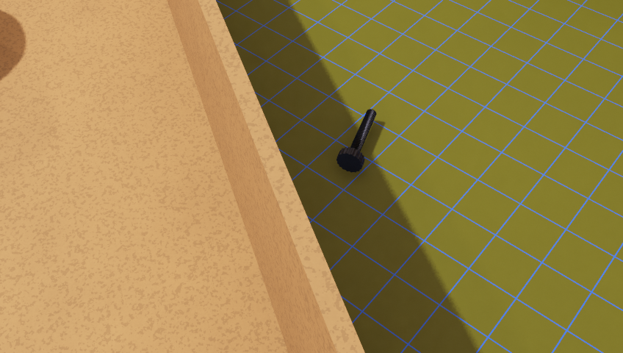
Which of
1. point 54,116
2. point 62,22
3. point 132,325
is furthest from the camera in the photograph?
point 62,22

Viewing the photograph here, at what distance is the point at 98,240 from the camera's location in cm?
21.9

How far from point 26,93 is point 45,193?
54 millimetres

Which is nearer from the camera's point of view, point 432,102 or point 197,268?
point 197,268

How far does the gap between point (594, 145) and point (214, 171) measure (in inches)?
5.49

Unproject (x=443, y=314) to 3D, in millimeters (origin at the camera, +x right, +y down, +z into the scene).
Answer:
(40, 42, 204)

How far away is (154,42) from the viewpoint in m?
0.284

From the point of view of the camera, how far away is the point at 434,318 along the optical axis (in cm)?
20.3

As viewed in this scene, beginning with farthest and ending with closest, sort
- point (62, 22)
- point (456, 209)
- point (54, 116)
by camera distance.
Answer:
point (62, 22), point (54, 116), point (456, 209)

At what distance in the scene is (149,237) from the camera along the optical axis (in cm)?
21.9

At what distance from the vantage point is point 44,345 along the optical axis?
0.195m

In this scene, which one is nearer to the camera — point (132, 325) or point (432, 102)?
point (132, 325)

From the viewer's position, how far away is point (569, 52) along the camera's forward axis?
0.925 ft

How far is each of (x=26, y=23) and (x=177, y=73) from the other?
78mm

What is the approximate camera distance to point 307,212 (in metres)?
0.229

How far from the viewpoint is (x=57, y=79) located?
0.269 metres

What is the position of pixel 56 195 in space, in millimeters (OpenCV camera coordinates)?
(-88, 6, 231)

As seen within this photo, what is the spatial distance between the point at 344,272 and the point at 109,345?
0.074 metres

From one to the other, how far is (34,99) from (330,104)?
4.55 inches

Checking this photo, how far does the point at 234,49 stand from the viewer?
0.553 feet

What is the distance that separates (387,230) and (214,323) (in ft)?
0.213

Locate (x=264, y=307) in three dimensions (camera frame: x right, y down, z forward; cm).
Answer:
(-1.4, 4.0, 20.2)
